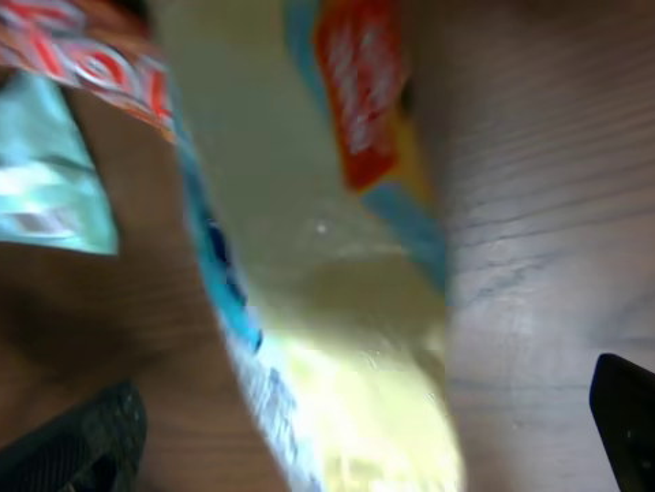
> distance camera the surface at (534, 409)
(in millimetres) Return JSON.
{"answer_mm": 218}
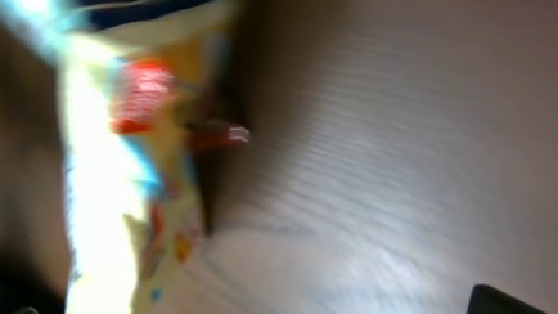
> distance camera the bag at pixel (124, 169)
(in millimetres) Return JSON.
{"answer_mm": 178}
